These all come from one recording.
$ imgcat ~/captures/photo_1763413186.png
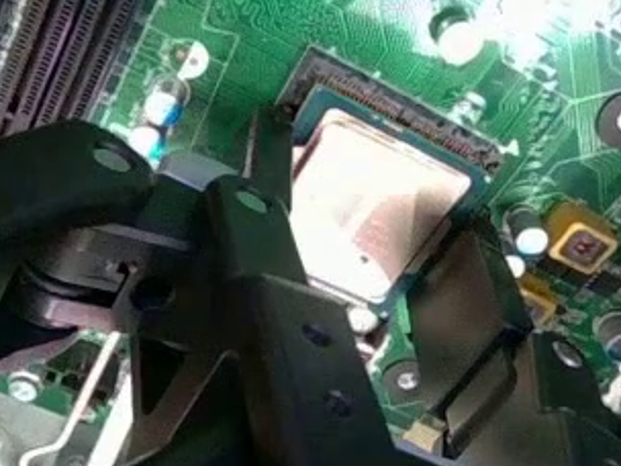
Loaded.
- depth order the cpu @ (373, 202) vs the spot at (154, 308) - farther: The cpu @ (373, 202).
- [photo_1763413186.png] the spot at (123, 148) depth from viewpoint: 111 mm.
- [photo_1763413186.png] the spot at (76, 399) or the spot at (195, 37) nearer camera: The spot at (195, 37).
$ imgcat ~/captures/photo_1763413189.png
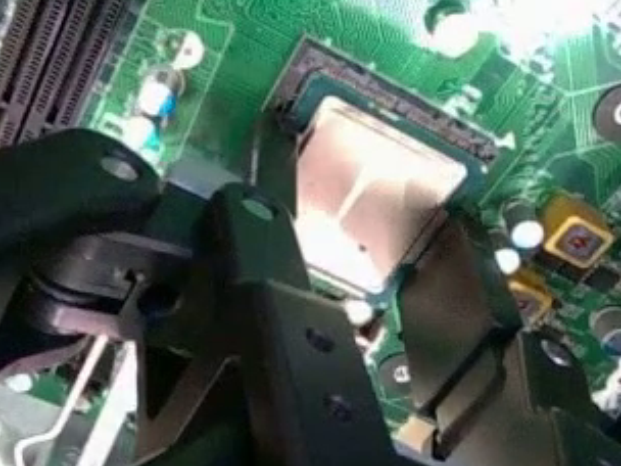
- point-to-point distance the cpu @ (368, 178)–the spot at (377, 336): 41 mm.
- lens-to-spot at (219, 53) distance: 144 mm.
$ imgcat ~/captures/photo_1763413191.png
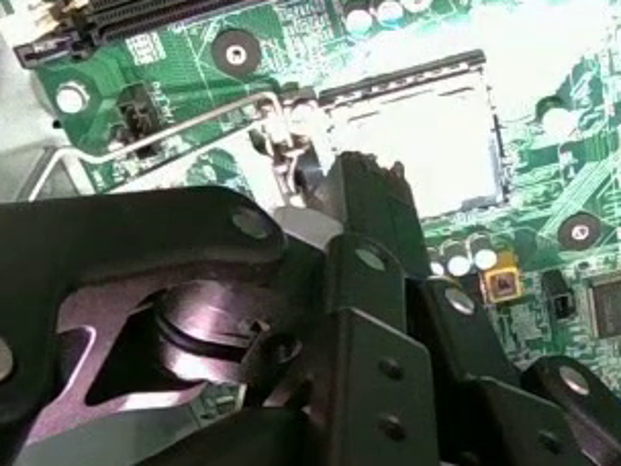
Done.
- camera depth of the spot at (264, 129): 206 mm.
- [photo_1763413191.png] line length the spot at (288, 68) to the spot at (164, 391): 114 mm.
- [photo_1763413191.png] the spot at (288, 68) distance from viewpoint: 202 mm.
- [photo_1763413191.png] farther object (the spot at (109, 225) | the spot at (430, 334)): The spot at (430, 334).
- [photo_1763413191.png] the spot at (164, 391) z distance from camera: 107 mm.
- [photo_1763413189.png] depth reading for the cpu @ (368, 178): 150 mm.
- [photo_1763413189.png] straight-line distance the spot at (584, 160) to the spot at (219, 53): 72 mm.
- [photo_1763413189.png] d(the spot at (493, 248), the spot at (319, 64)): 46 mm.
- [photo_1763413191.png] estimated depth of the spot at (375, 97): 202 mm.
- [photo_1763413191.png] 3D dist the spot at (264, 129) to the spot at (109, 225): 111 mm.
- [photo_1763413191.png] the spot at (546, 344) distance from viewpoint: 248 mm.
